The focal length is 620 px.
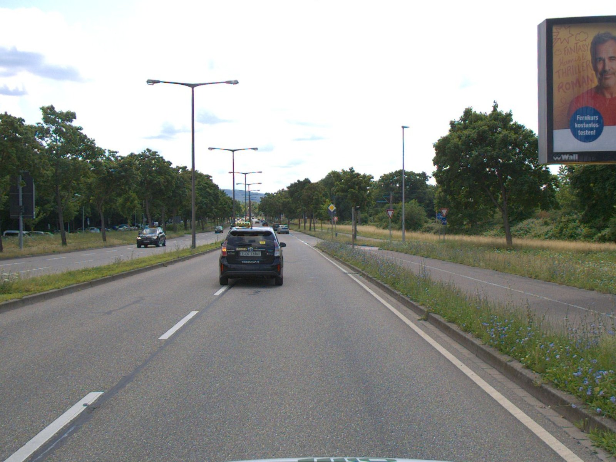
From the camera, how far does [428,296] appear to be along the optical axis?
38.2ft

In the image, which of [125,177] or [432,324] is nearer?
[432,324]

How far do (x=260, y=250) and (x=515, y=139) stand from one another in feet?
126

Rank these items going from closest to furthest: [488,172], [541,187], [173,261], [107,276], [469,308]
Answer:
[469,308], [107,276], [173,261], [541,187], [488,172]

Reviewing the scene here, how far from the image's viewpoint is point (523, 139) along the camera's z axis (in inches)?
1899

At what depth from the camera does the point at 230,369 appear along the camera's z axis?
6.89 meters

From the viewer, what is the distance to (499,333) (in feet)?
24.6

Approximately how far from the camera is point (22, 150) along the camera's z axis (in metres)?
38.6

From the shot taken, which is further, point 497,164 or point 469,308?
point 497,164

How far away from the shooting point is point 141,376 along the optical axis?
656 cm

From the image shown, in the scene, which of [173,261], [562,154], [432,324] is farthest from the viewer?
[173,261]

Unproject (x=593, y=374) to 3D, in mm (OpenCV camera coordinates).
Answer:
(2401, 1152, 5210)

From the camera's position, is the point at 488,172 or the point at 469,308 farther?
the point at 488,172

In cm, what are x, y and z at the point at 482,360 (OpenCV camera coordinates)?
(214, 150, 758)

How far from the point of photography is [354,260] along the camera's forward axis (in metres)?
25.7

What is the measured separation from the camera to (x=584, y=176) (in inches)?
1727

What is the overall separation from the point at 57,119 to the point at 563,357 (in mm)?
53899

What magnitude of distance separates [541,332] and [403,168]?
3894cm

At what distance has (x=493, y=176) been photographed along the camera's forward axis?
49.7 metres

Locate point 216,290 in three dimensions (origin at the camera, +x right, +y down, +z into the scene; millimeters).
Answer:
(-2304, 1424, 15653)

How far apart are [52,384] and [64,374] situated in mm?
499

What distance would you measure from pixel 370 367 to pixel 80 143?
51.6 m

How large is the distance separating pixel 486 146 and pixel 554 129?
3712cm
